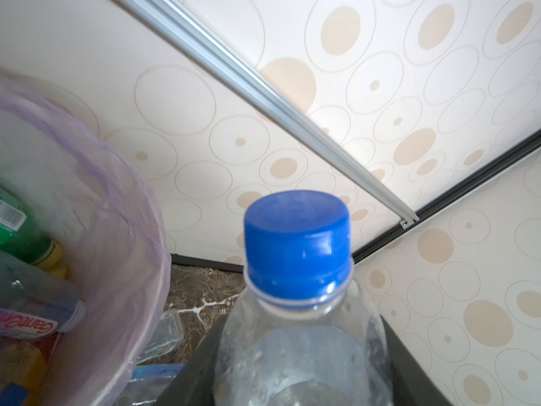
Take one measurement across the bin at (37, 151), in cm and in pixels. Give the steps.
Real span ≈ 23.9 cm
Edge pixels: (31, 90), (124, 385)
Span in the image = √((124 - 31)² + (385 - 90)²) = 309 px
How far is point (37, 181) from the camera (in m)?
0.247
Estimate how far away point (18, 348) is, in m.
0.243
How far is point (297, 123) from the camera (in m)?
0.388
